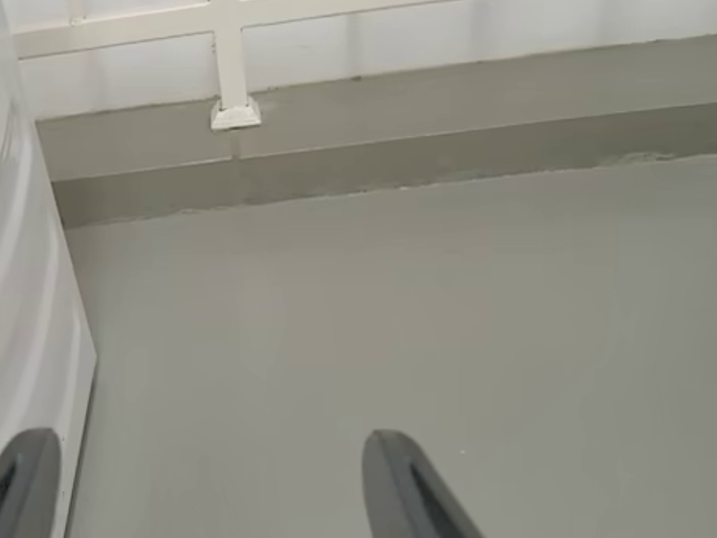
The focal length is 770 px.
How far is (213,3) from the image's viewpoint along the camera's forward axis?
952mm

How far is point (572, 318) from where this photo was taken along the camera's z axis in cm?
77.9

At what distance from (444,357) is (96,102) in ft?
2.080

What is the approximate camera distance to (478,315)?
2.583ft

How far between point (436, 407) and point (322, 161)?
411 millimetres

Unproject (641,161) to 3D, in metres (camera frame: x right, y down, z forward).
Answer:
(0.329, -0.126, 1.023)

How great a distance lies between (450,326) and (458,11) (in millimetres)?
560

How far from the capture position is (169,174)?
3.103 feet

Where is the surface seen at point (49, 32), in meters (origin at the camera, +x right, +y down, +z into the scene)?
(-0.387, -0.302, 0.929)

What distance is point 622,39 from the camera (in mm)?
1219

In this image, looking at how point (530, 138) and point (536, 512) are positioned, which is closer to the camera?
point (536, 512)

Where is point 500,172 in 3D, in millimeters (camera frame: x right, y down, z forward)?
(168, -117, 1021)

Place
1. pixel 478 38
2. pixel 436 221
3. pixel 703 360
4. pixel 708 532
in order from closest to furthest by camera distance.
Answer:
pixel 708 532, pixel 703 360, pixel 436 221, pixel 478 38

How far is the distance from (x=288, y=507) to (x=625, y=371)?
32.0cm

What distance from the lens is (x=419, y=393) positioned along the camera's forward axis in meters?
0.697

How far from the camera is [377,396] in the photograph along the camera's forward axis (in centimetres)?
69.4

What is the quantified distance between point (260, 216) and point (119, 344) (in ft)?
0.910

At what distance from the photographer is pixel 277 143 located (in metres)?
0.998

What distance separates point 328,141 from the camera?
1000 millimetres

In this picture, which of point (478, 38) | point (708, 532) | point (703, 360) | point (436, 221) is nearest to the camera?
point (708, 532)

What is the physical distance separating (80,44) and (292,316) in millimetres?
465

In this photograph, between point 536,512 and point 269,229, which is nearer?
point 536,512

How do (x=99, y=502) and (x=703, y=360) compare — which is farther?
(x=703, y=360)
